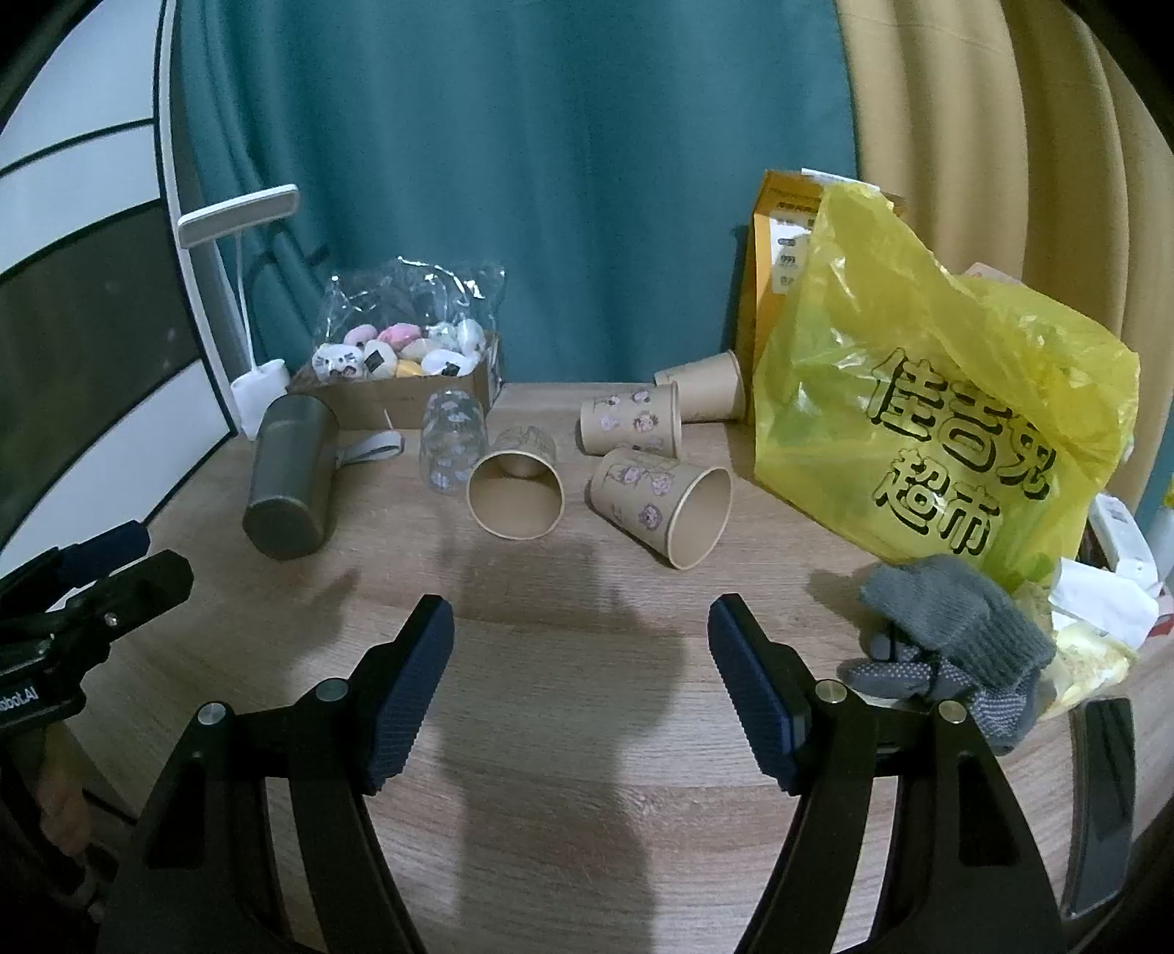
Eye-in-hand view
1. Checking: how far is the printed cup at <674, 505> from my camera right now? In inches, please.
That's 10.7 inches.
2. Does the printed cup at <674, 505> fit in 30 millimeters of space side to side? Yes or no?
No
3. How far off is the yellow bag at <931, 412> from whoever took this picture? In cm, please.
That's 25.7 centimeters.
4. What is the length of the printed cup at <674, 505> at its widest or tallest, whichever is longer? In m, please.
I'd guess 0.102 meters.
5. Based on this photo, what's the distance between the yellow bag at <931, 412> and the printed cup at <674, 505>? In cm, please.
Somewhere around 21.1 centimeters.
